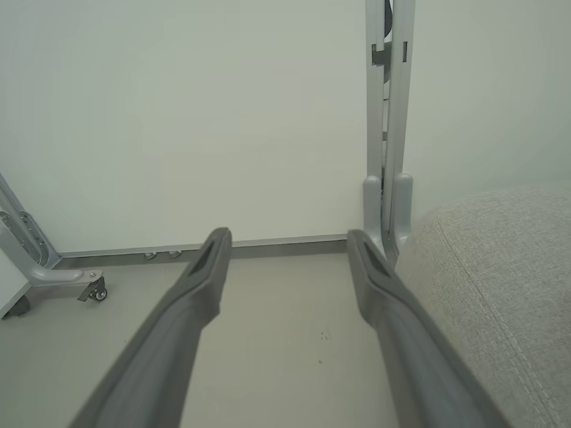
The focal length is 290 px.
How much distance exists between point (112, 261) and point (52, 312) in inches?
8.36

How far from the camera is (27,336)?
72.7cm

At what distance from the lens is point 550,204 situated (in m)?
0.305

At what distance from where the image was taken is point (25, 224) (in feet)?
2.642

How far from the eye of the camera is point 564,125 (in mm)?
581

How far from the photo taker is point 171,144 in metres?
0.672

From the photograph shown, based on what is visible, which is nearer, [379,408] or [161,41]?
[379,408]

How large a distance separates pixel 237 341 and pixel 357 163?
472 mm

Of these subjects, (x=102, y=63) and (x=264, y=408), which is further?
(x=102, y=63)

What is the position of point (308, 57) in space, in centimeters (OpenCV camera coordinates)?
(4.5, -30.0, 55.9)

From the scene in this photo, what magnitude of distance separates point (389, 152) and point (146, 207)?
0.624 meters

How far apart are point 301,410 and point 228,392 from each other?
0.468ft

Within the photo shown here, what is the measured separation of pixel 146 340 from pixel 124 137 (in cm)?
72.5

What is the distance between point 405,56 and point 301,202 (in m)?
0.373

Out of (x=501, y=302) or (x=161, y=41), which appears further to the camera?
(x=161, y=41)

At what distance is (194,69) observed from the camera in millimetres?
583

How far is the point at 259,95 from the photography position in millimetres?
601

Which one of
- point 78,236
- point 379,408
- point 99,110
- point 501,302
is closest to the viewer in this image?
point 501,302

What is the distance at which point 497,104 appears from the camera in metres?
0.573

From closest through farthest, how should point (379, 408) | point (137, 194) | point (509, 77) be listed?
point (379, 408)
point (509, 77)
point (137, 194)

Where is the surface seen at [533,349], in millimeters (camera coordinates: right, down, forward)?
(175, 96, 204)

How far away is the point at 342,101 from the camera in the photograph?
597 millimetres

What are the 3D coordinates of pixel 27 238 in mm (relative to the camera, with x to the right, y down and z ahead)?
(-738, 71, 799)
